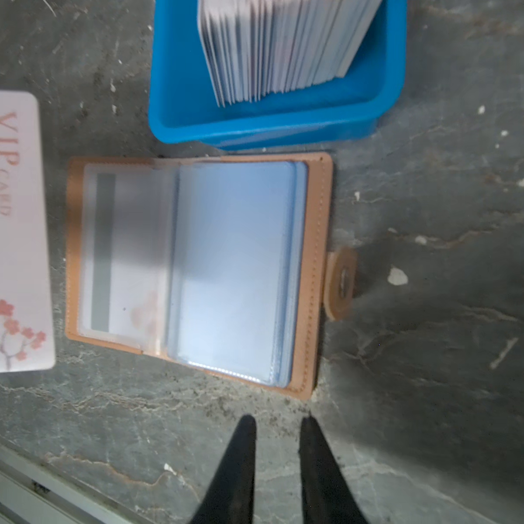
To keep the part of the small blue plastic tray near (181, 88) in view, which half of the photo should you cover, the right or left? right
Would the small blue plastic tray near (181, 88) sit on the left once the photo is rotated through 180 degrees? no
